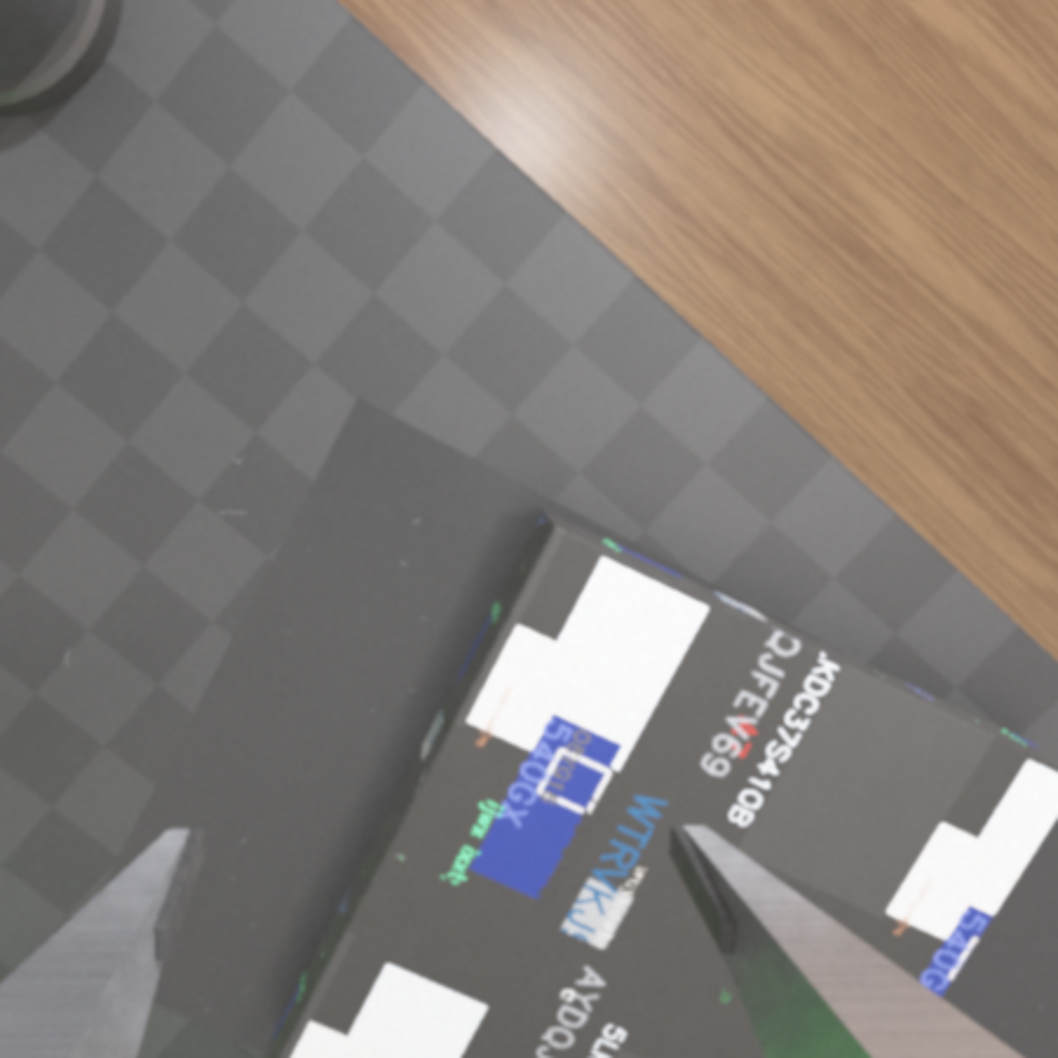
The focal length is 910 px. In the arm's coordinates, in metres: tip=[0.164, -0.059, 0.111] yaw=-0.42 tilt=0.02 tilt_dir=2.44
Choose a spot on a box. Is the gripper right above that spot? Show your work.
Box: at (566, 869)
Where the gripper would land: (422, 572)
Offset right in the picture ≈ 0.055 m
Offset up in the picture ≈ -0.107 m
Picture right, in the arm's axes = (cos(yaw), sin(yaw)) = (cos(-0.42), sin(-0.42)) = (0.913, -0.408)
Picture up, in the arm's axes = (-sin(yaw), cos(yaw)) = (0.408, 0.913)
Move = offset right × picture right + offset up × picture up = 0.055 × (0.913, -0.408) + (-0.107) × (0.408, 0.913) = (0.007, -0.120) m
Goal = tip + move = (0.164, -0.059) + (0.007, -0.120) = (0.171, -0.179) m
Distance to move = √(0.007² + (-0.120)²) = 0.120 m
Lined up (within 0.02 m)? 0.120 ≥ 0.02, so no
